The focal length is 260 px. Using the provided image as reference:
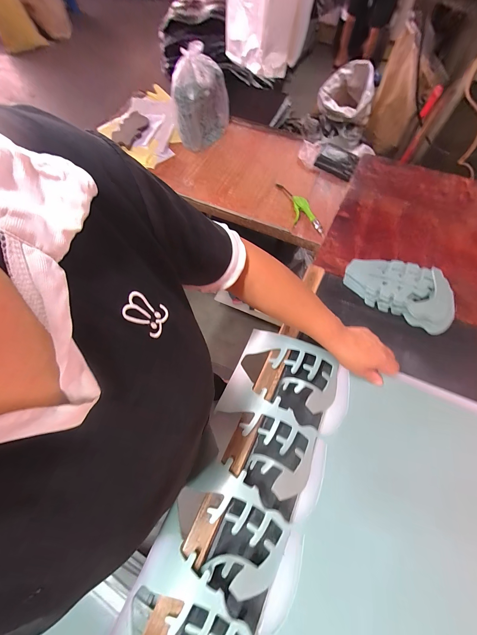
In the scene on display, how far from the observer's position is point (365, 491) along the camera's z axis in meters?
0.42

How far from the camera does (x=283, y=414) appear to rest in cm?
41.4

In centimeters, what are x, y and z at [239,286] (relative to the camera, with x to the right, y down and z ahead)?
(0.2, -4.5, 37.1)

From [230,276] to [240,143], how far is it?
1.00 metres

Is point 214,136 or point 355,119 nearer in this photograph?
point 214,136

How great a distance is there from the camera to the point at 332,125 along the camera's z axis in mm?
1812

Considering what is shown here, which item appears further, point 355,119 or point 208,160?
point 355,119

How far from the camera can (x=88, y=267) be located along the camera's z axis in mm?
171

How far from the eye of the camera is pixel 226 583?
330mm

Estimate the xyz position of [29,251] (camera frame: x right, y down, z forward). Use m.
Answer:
(-0.119, -0.037, 0.146)

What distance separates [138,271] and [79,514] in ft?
0.59

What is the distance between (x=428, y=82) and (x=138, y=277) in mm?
2350

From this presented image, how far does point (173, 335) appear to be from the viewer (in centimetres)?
23.5

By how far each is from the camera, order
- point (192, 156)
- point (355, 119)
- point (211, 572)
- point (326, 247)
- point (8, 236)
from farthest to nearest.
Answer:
point (355, 119) → point (192, 156) → point (326, 247) → point (211, 572) → point (8, 236)

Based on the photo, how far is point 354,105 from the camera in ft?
6.20

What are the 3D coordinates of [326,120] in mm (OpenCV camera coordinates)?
(639, -1436, 1863)

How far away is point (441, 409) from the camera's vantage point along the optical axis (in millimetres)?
399

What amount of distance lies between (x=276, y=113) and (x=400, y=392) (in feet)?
7.54

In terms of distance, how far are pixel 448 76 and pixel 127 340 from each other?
2.69 m

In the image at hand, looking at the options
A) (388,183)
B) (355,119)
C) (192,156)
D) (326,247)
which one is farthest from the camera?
(355,119)

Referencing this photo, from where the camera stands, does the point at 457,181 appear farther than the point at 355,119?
No

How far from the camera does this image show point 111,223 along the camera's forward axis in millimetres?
184
